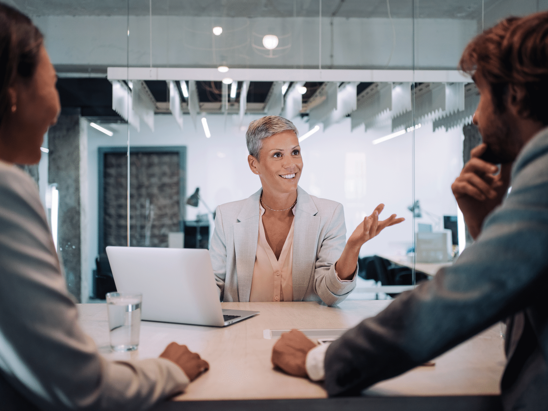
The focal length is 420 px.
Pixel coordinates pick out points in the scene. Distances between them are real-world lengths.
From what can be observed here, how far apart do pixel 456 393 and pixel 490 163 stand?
61 centimetres

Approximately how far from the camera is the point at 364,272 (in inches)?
203

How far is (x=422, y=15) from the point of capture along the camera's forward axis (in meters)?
5.18

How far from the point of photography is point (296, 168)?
7.82 feet

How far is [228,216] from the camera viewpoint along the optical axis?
233 centimetres

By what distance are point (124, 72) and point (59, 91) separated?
1707mm

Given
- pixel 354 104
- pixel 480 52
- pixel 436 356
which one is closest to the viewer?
pixel 436 356

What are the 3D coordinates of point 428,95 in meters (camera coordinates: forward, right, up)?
(4.71, 1.73, 1.23)

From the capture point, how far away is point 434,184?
4883mm

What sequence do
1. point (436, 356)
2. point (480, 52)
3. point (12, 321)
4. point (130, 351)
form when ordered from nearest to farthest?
point (12, 321), point (436, 356), point (480, 52), point (130, 351)

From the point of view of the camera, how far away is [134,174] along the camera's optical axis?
489cm

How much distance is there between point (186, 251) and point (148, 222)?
3.66 m

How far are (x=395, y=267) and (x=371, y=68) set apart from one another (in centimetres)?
247

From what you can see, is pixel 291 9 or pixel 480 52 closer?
pixel 480 52

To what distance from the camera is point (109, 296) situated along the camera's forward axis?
1178 millimetres

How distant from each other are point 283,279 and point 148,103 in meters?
3.15

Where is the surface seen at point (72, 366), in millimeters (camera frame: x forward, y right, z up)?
(705, -341, -273)

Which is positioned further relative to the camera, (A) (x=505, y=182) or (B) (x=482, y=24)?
(B) (x=482, y=24)

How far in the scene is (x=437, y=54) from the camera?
5236mm

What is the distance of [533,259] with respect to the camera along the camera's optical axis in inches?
28.4

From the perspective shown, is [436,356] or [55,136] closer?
[436,356]

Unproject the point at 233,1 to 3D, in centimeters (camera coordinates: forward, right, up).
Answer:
(478, -46, 233)

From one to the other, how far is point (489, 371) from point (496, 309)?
1.36 feet
